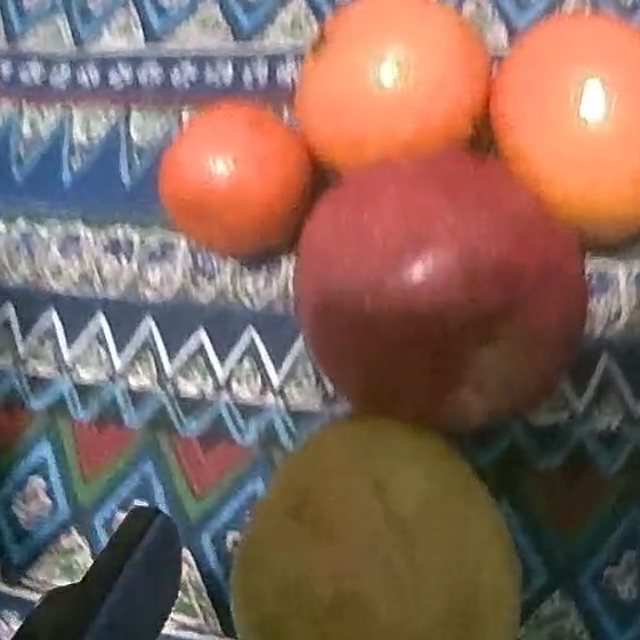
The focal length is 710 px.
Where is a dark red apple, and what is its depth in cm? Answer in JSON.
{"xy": [442, 284], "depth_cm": 14.9}
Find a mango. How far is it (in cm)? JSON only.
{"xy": [373, 593], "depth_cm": 12.9}
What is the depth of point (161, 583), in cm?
10.3
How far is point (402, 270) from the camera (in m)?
0.150
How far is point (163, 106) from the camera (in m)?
0.246
